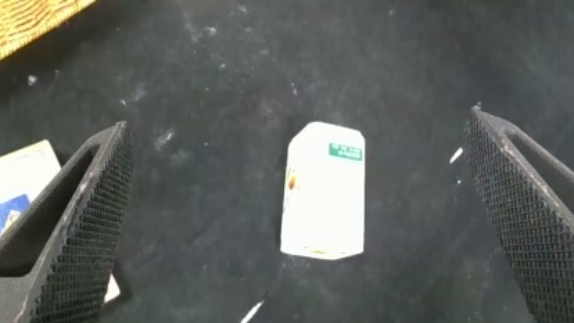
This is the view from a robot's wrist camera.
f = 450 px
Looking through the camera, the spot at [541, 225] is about 9.8 centimetres away.
